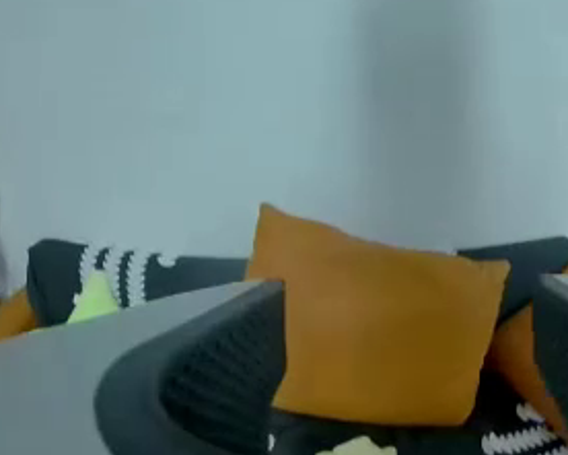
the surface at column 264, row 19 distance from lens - 593 mm.
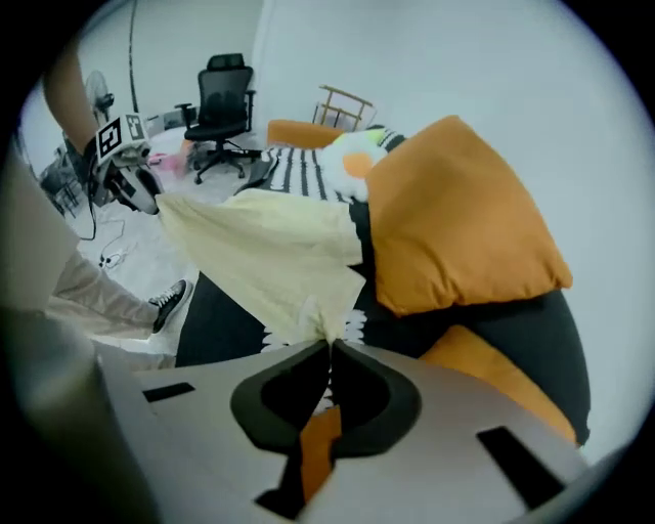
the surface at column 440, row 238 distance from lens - 252 mm.
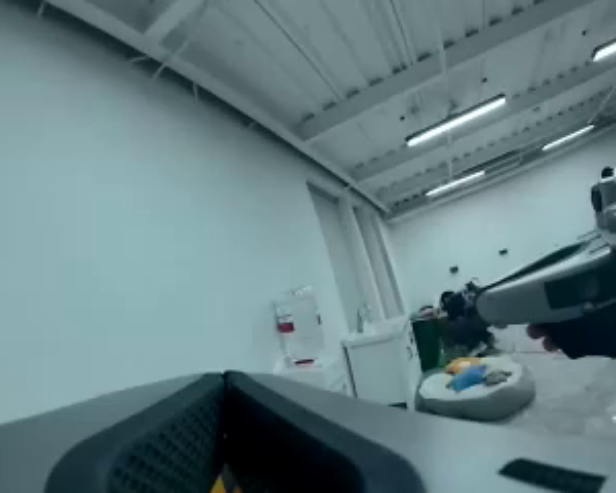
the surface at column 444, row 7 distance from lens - 2224 mm.
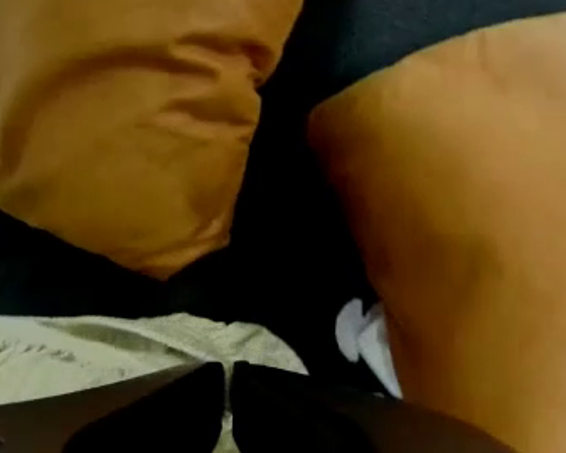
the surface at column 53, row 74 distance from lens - 86 mm.
